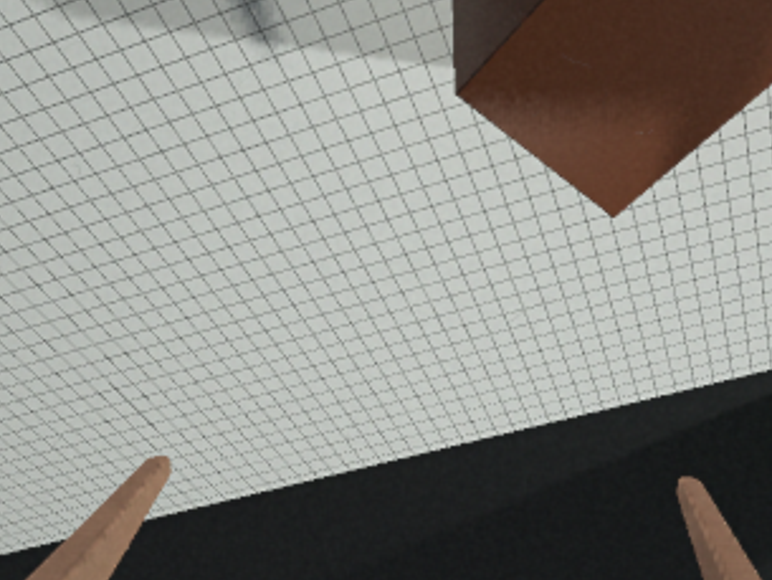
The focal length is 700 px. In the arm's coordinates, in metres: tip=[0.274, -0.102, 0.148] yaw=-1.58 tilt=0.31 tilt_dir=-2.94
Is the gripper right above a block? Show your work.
Block: at (631, 3)
Going straight down, the gripper lands at: (433, 130)
Offset right in the image: about 0.041 m
Offset up in the image: about 0.069 m
Image right, in the arm's axes = (cos(yaw), sin(yaw)) = (cos(-1.58), sin(-1.58)) = (-0.009, -1.000)
Image up, in the arm's axes = (-sin(yaw), cos(yaw)) = (1.000, -0.009)
Move = offset right * image right + offset up * image up = 0.041 * (-0.009, -1.000) + 0.069 * (1.000, -0.009) = (0.069, -0.042) m
Goal = tip + move = (0.274, -0.102) + (0.069, -0.042) = (0.343, -0.144) m
Length of the move = sqrt(0.069^2 + (-0.042)^2) = 0.081 m
Lined up (within 0.02 m)? 0.081 >= 0.02, so no
